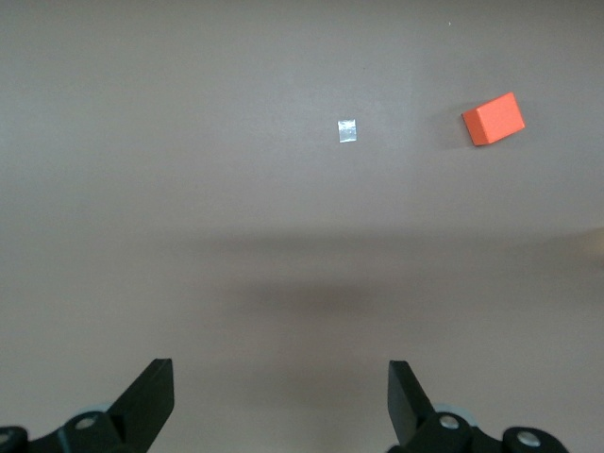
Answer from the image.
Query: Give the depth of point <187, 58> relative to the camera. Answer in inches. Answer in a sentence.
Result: As far as I can tell, point <187, 58> is 20.2in from the camera.
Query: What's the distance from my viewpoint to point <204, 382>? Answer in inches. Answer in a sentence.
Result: The estimated depth of point <204, 382> from the camera is 23.4in.
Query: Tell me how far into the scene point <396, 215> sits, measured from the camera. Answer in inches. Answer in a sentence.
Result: Relative to the camera, point <396, 215> sits at a depth of 21.2in.
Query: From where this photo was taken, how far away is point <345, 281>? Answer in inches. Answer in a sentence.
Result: Point <345, 281> has a depth from the camera of 21.9in.
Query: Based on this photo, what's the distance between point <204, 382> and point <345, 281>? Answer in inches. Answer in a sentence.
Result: Going straight from point <204, 382> to point <345, 281> covers 11.3in.
